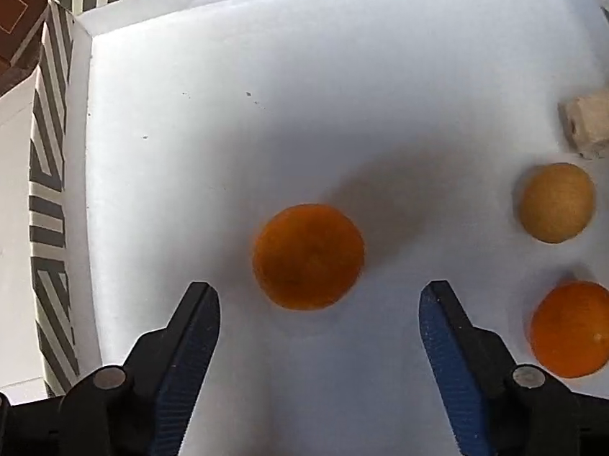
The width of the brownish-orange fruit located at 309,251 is 3.2cm.
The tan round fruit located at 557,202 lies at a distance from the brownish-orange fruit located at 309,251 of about 7.8cm.
